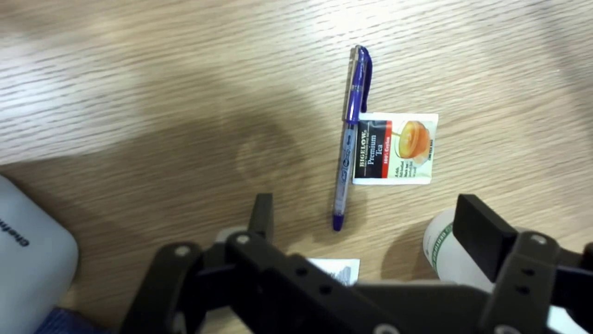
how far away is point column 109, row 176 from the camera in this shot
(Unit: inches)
9.9

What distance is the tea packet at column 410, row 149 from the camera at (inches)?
10.5

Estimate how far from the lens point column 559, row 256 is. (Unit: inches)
4.4

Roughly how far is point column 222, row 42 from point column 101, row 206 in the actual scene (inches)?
6.0

